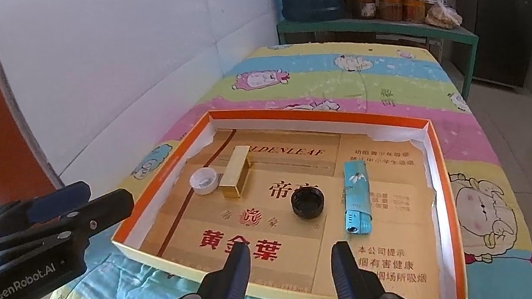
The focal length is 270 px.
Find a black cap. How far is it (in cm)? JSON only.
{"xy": [307, 203], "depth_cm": 24.4}
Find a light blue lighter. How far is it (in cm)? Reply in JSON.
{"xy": [355, 197], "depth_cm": 24.0}
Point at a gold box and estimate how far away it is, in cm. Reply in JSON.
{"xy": [236, 177], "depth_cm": 26.5}
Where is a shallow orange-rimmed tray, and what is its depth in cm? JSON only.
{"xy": [449, 207], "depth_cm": 20.6}
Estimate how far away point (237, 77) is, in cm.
54.5
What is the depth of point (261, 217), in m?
0.251
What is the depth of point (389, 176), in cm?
27.2
